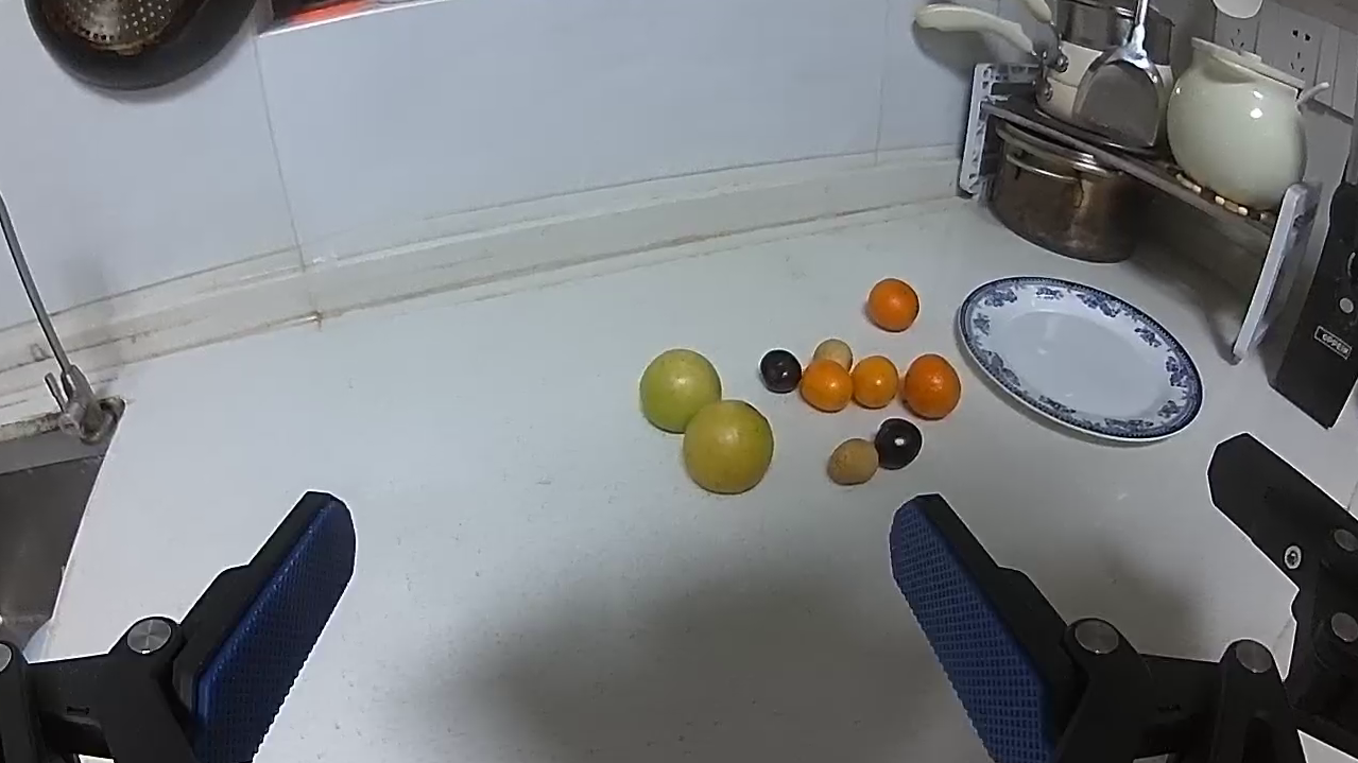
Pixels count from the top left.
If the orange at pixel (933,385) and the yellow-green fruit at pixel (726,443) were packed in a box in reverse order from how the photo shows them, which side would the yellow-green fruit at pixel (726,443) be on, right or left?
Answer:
right
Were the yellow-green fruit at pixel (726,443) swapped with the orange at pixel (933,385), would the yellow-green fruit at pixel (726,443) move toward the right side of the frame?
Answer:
yes
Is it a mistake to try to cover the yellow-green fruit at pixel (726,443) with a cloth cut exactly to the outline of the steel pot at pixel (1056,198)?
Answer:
no
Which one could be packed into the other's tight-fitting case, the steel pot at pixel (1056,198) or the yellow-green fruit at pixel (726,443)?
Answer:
the yellow-green fruit
